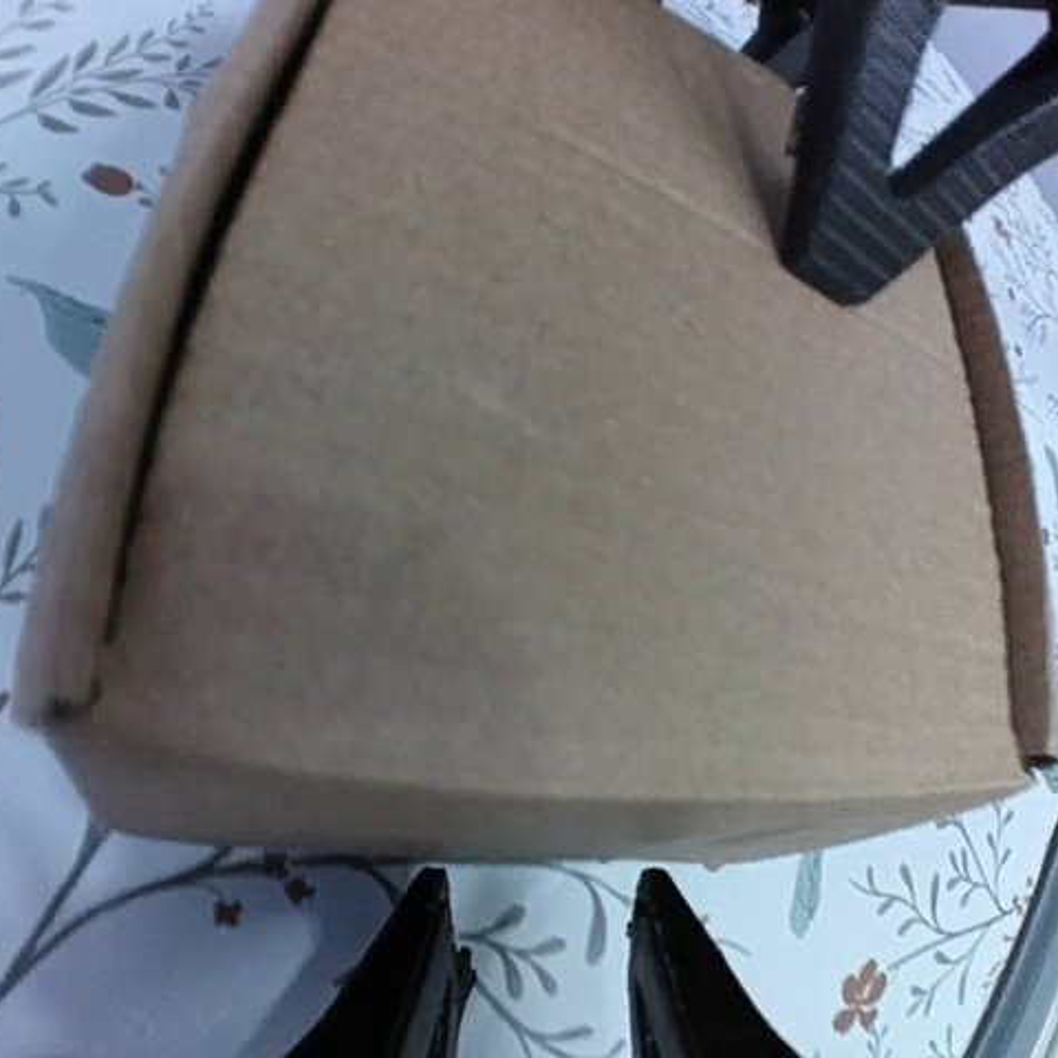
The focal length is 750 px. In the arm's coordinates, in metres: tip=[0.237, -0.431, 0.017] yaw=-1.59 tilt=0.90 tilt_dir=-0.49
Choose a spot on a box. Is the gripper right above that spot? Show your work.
Box: pixel (497, 523)
Spot straight below the gripper: (499, 891)
Offset right in the image ≈ -0.032 m
Offset up in the image ≈ 0.034 m
Image right, in the arm's axes = (cos(yaw), sin(yaw)) = (cos(-1.59), sin(-1.59)) = (-0.019, -1.000)
Image up, in the arm's axes = (-sin(yaw), cos(yaw)) = (1.000, -0.019)
Move = offset right · image right + offset up · image up = -0.032 · (-0.019, -1.000) + 0.034 · (1.000, -0.019) = (0.035, 0.031) m
New position = tip + move = (0.237, -0.431) + (0.035, 0.031) = (0.272, -0.400) m
Length of the move = √(0.035² + 0.031²) = 0.047 m
Lined up (within 0.02 m)? 0.047 ≥ 0.02, so no
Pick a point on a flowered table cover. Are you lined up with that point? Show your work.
Flowered table cover: pixel (12, 126)
Spot straight below the gripper: (499, 891)
Offset right in the image ≈ -0.098 m
Offset up in the image ≈ 0.114 m
Image right, in the arm's axes = (cos(yaw), sin(yaw)) = (cos(-1.59), sin(-1.59)) = (-0.019, -1.000)
Image up, in the arm's axes = (-sin(yaw), cos(yaw)) = (1.000, -0.019)
Move = offset right · image right + offset up · image up = -0.098 · (-0.019, -1.000) + 0.114 · (1.000, -0.019) = (0.116, 0.096) m
New position = tip + move = (0.237, -0.431) + (0.116, 0.096) = (0.353, -0.335) m
Length of the move = √(0.116² + 0.096²) = 0.151 m
Lined up (within 0.02 m)? 0.151 ≥ 0.02, so no
